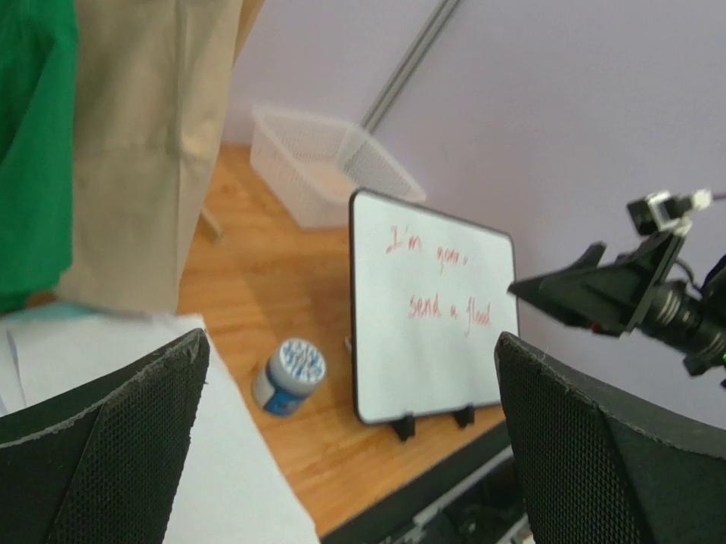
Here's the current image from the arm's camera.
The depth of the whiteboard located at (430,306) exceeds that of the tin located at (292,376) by 178 millimetres.
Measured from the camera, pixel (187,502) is 421 millimetres away.
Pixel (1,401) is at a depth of 378 millimetres.
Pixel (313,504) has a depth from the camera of 517 millimetres.
